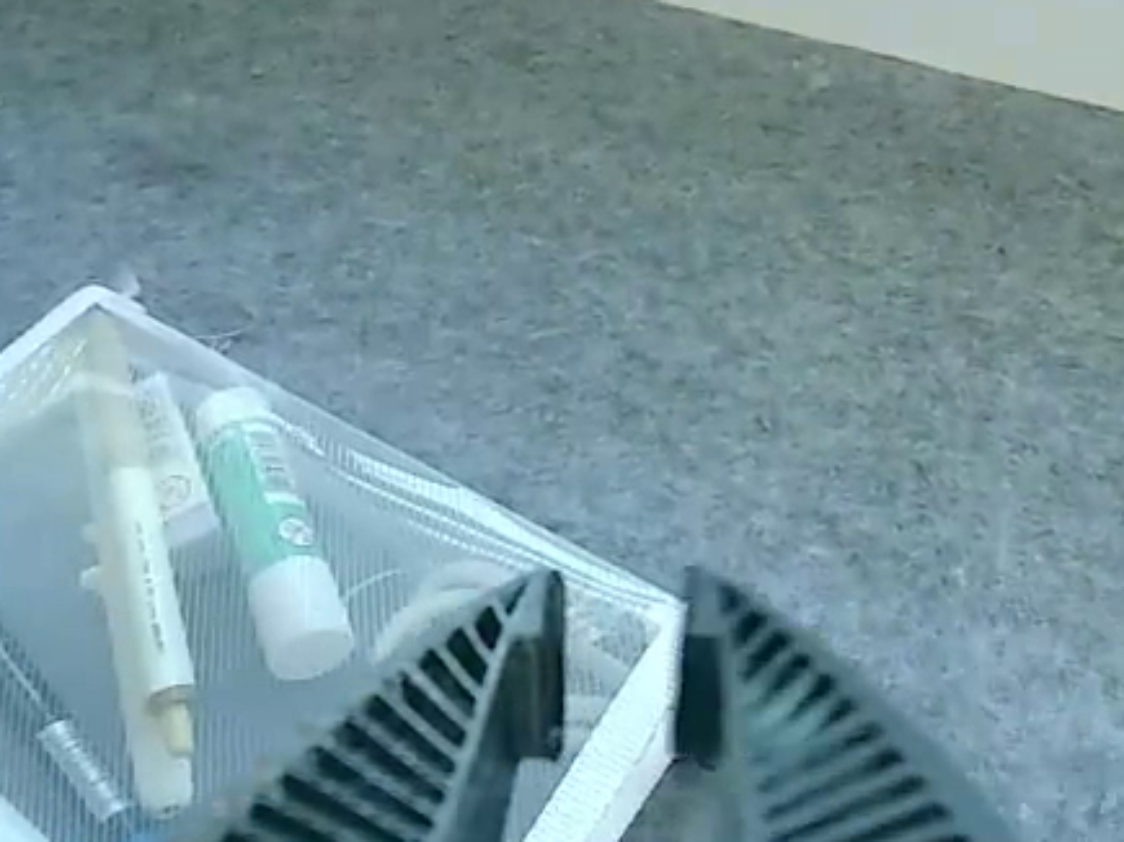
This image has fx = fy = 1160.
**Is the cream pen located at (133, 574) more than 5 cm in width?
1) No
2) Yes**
1)

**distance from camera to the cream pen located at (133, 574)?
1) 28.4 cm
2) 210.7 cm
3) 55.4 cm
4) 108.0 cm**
1)

